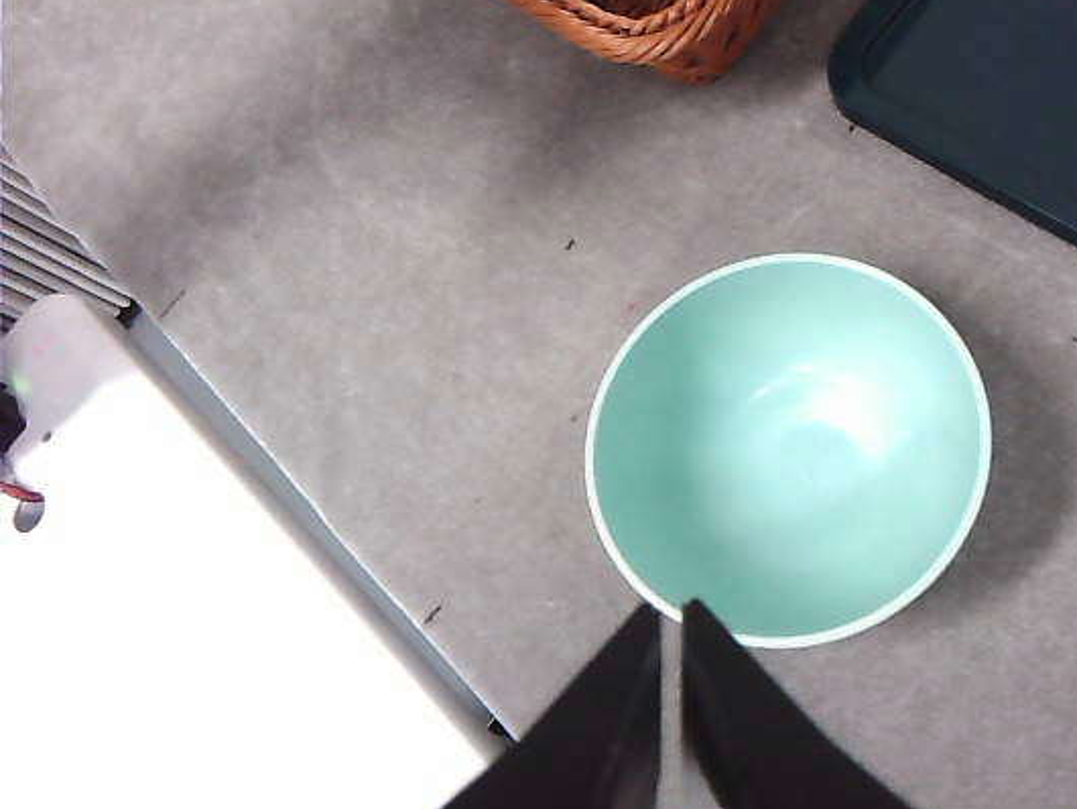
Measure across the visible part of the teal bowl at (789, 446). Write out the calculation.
Actual size ≈ 12.7 cm
Edge pixels: (607, 377), (972, 520)
Size in the image = √((972 - 607)² + (520 - 377)²) = 392 px
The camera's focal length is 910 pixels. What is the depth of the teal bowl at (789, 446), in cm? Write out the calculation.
Distance = focal length · actual size / size in the image = 910 · 12.7 / 392 = 29.5 cm
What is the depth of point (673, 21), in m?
0.318
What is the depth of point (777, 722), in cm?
8.9
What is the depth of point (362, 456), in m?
0.382
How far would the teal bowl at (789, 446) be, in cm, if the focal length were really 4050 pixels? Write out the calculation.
Distance = focal length · actual size / size in the image = 4050 · 12.7 / 392 = 131.2 cm
